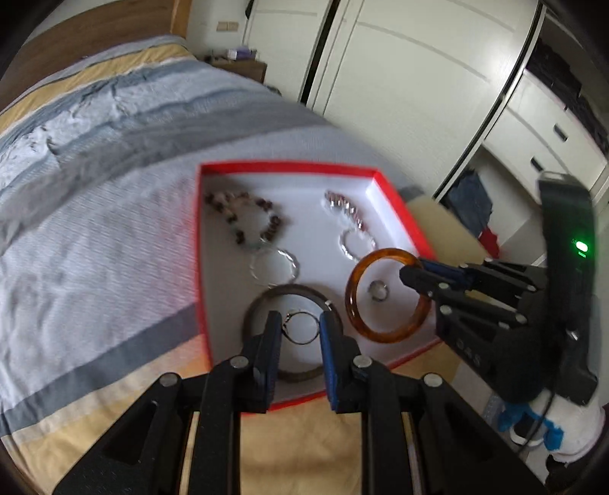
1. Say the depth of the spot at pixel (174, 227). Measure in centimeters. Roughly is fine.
19
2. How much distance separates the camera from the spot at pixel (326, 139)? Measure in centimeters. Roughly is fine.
35
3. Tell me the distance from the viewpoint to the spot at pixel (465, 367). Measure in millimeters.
176
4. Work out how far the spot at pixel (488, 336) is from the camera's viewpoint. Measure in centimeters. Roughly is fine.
9
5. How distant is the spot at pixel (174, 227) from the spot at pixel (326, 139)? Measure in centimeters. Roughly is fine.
28
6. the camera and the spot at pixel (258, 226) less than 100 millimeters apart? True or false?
false
